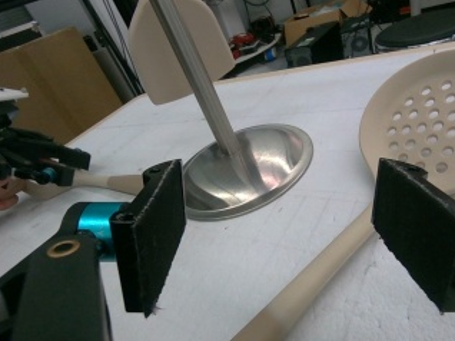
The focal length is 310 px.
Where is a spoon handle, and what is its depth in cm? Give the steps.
Location: (269, 325)
Endpoints: (301, 271), (320, 290)
Size in the image = sqrt((320 - 301)**2 + (290 - 271)**2) = 27 px
Physical size ~ 1.3 cm
Depth = focal length * physical size / size in the image = 310 * 1.3 / 27 = 14.9 cm
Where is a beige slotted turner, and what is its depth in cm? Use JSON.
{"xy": [451, 118], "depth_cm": 20.1}
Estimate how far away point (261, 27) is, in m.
3.221
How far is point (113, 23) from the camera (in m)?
1.573
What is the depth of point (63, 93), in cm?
187.7
